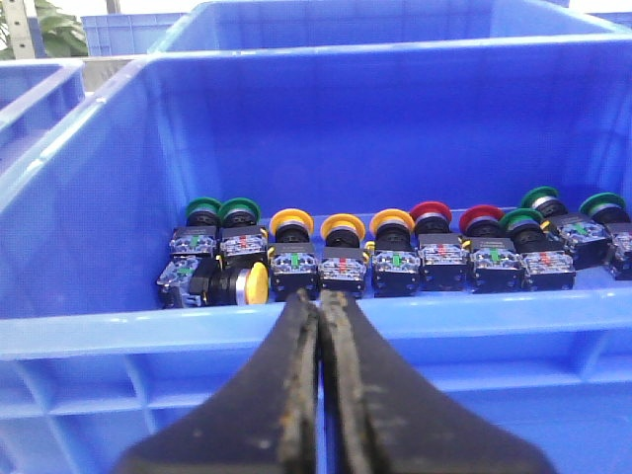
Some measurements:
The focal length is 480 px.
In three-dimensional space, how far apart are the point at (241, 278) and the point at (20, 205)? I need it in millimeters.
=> Somewhere around 169 mm.
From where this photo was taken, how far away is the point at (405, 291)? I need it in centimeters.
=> Around 37.5 cm.
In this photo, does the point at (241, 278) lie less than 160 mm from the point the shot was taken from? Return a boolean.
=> False
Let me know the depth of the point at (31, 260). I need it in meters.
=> About 0.215 m.
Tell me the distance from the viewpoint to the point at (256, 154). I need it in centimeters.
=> Roughly 44.0 cm.
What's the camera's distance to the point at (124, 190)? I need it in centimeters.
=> Maybe 32.3 cm.
